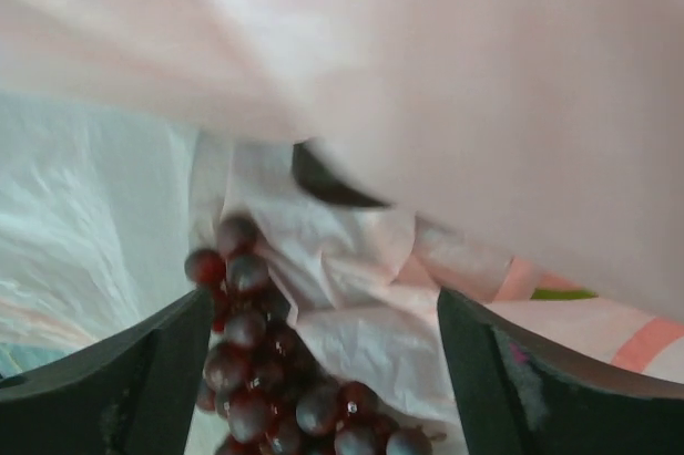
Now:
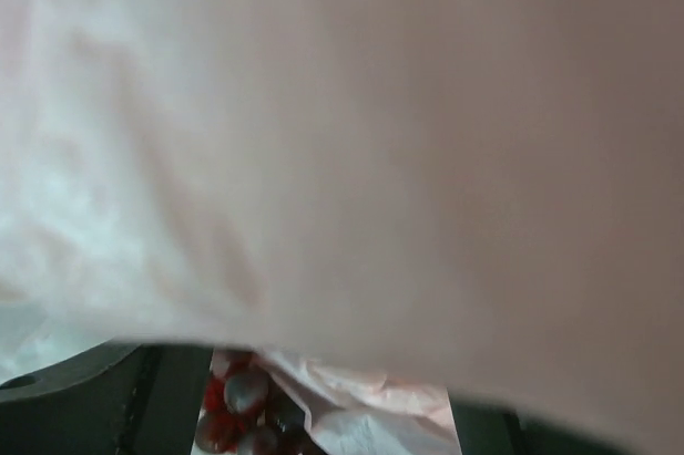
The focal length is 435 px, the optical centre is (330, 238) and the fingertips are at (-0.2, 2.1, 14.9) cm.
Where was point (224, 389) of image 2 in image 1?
[226, 269]
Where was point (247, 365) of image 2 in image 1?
[252, 249]
